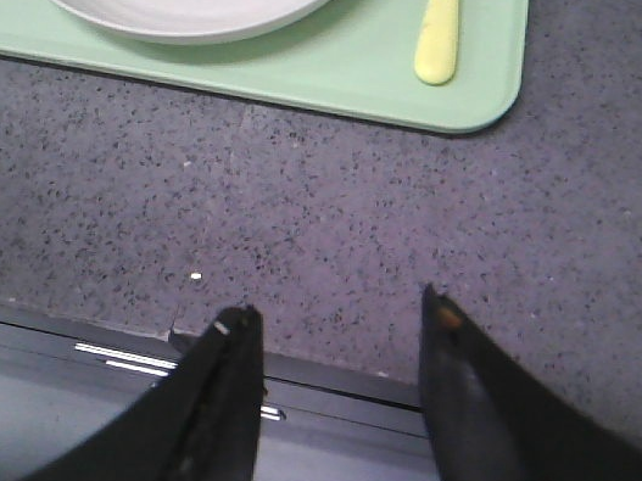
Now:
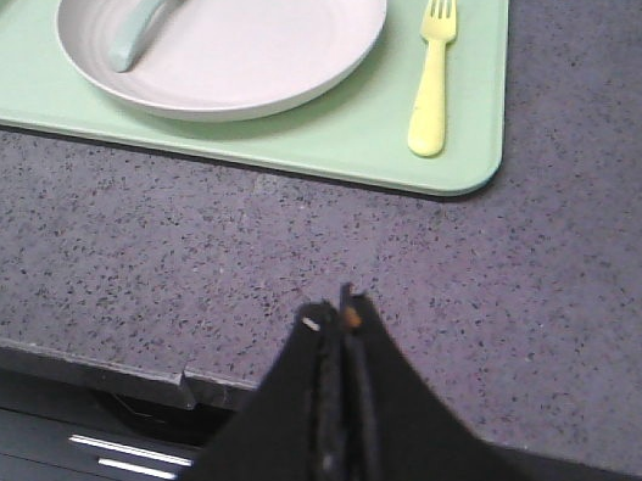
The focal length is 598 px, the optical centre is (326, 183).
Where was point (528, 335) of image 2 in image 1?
[536, 289]
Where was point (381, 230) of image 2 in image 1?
[382, 172]
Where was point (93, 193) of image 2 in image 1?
[64, 127]
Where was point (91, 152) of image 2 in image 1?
[59, 79]
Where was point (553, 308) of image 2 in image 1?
[565, 260]
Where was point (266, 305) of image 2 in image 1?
[257, 256]
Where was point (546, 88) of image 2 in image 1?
out of view
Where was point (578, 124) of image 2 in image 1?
[608, 42]
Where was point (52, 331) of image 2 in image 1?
[31, 286]
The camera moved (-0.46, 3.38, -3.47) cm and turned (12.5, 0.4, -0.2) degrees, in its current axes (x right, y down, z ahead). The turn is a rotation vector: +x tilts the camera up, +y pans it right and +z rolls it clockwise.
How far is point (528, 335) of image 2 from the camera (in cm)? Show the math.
Same point in image 1: (536, 289)
Lens distortion: small
Without the rotation = (536, 289) rotated by (-12.5, -0.4, 0.2) degrees = (544, 432)
Shift in y = 432 - 335 = 97 px
Pixels from centre = 432 - 183 = 249 px
Depth = (focal length · move down - pixels from centre · move ahead) / shift = (598 · 3.38 - 249 · (-3.47)) / 97 = (2021.24 - (-864.03)) / 97 = 2885.27 / 97 = 29.7 cm
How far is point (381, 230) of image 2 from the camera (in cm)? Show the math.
Same point in image 1: (382, 172)
Lens distortion: small
Without the rotation = (382, 172) rotated by (-12.5, -0.4, 0.2) degrees = (379, 304)
Shift in y = 304 - 230 = 74 px
Pixels from centre = 304 - 183 = 121 px
Depth = (focal length · move down - pixels from centre · move ahead) / shift = (598 · 3.38 - 121 · (-3.47)) / 74 = (2021.24 - (-419.87)) / 74 = 2441.11 / 74 = 33.0 cm
